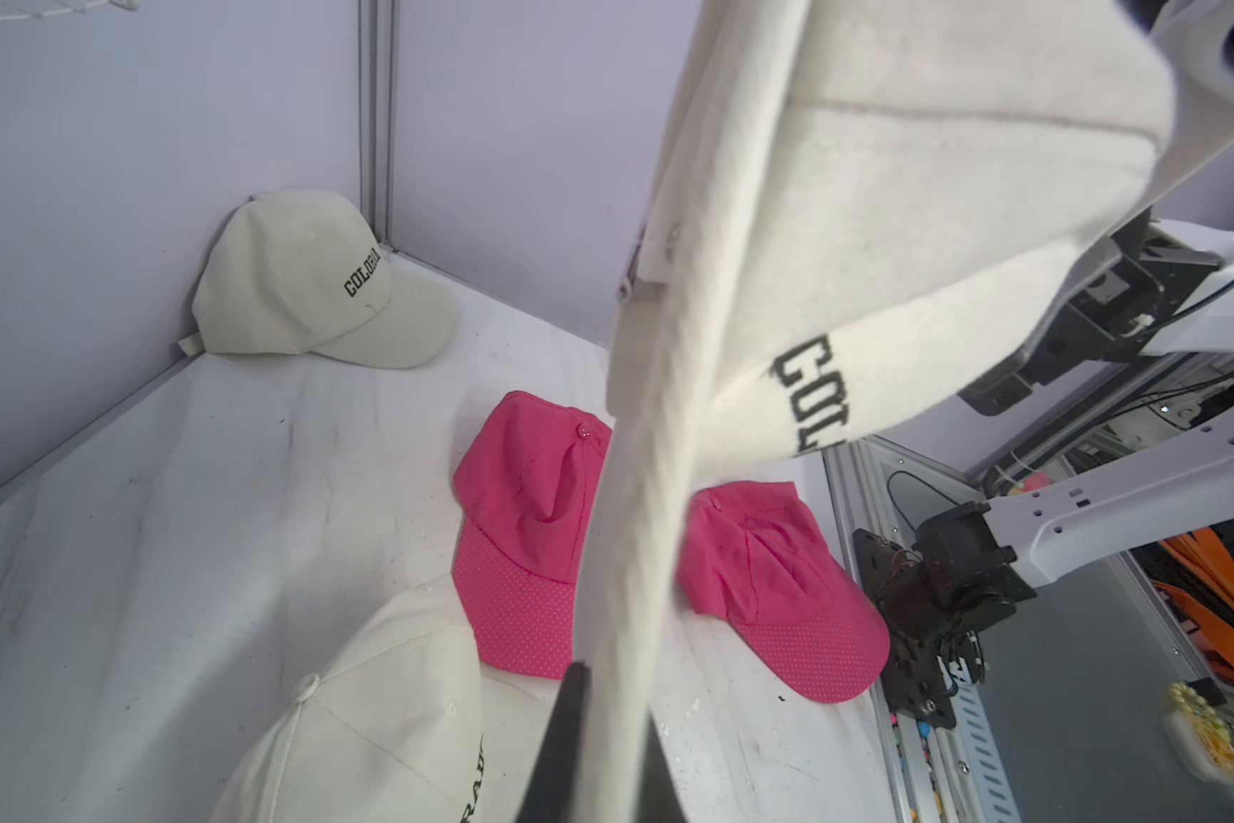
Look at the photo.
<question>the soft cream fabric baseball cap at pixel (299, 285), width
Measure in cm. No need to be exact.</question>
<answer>About 16 cm</answer>
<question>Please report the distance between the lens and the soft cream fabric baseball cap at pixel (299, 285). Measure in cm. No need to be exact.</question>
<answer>About 47 cm</answer>
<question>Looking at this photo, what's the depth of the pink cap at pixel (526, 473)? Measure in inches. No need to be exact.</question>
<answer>About 17 in</answer>
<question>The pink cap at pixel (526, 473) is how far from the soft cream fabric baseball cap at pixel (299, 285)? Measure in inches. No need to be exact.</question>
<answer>About 11 in</answer>
